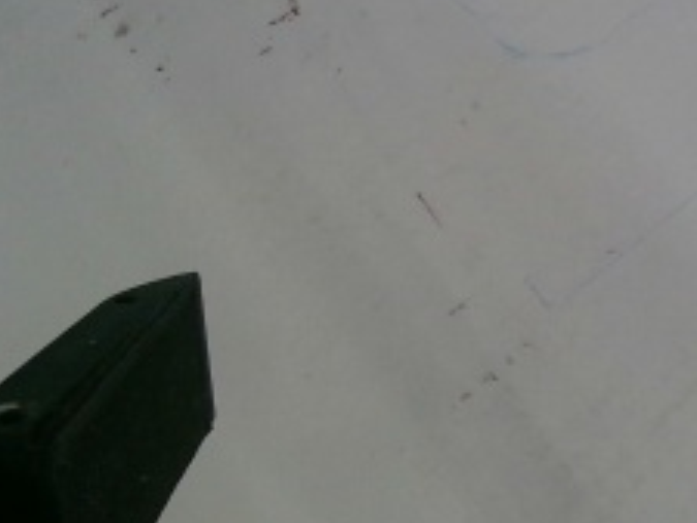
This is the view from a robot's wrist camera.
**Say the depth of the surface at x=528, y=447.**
~234 millimeters

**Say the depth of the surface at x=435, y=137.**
~260 millimeters

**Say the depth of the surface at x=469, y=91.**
~262 millimeters

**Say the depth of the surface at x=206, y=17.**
~277 millimeters

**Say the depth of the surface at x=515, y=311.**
~244 millimeters

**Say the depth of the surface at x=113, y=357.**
~75 millimeters

